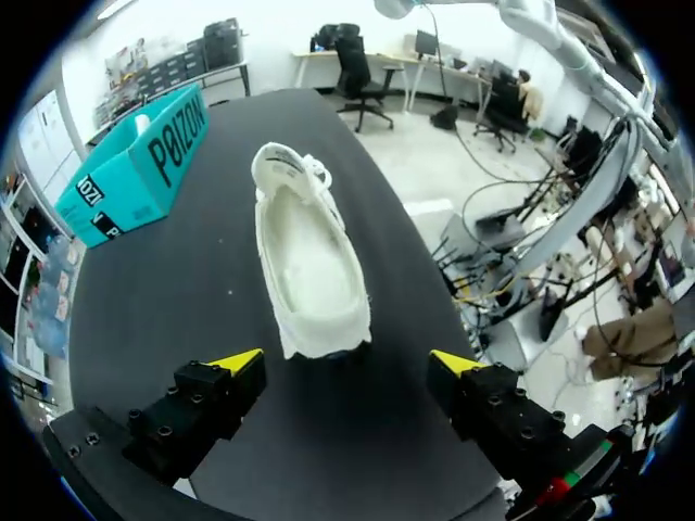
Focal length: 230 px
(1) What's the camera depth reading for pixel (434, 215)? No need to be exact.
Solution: 1.4 m.
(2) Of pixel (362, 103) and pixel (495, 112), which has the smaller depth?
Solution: Pixel (362, 103).
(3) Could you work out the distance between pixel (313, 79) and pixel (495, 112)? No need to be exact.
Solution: 2.6 m.
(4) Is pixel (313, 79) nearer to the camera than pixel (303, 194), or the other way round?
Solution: Pixel (303, 194).
